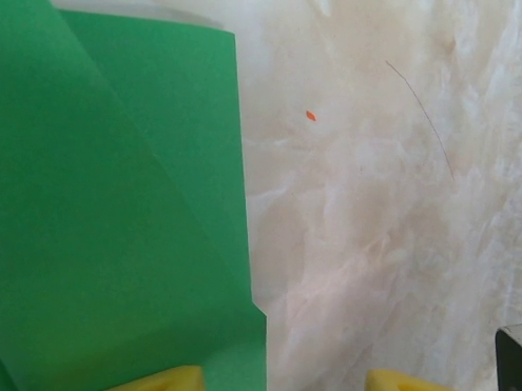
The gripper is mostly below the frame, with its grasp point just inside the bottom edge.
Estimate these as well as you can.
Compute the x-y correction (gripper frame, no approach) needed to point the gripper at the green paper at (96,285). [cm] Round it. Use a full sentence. Getting the TCP in line with the green paper at (96,285) takes 3 cm to the left and 3 cm up.
